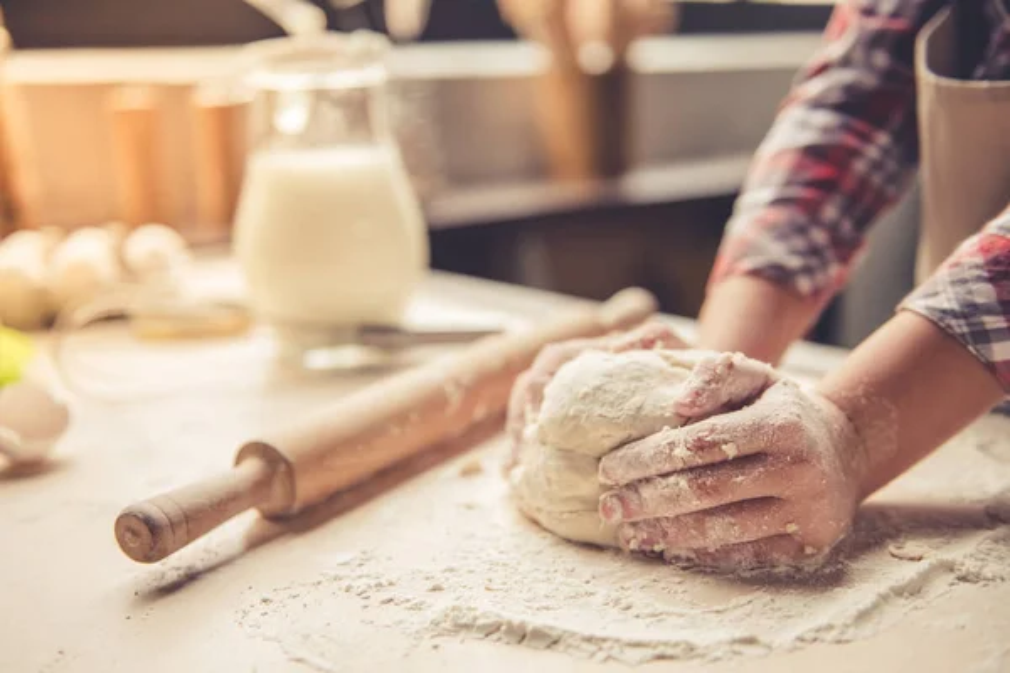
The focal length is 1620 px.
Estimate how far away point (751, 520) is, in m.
0.79
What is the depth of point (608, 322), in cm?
110.1
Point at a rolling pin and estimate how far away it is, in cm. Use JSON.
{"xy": [364, 434], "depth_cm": 89.9}
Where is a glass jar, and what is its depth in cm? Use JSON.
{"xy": [324, 190], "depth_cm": 106.9}
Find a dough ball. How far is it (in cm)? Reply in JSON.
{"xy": [590, 433], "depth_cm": 83.7}
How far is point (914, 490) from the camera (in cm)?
88.7
